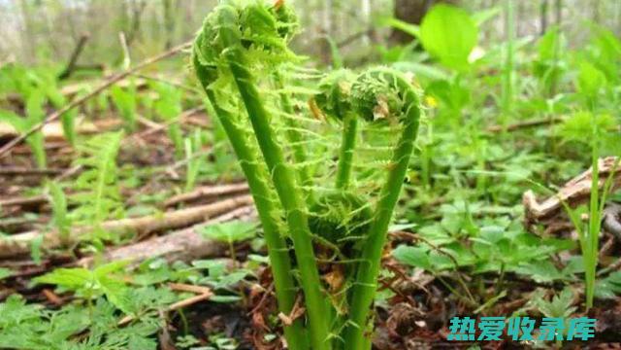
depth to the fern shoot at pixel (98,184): 96.1 cm.
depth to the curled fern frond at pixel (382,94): 61.7 cm.
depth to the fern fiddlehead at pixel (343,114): 64.0 cm.
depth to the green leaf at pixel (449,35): 112.0 cm.
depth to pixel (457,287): 83.0 cm.
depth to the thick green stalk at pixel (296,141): 68.2 cm.
